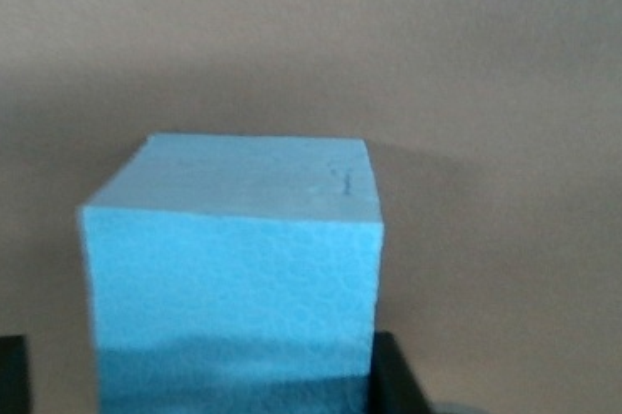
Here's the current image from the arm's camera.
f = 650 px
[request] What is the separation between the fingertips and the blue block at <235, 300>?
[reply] Around 4.3 cm to the blue block at <235, 300>.
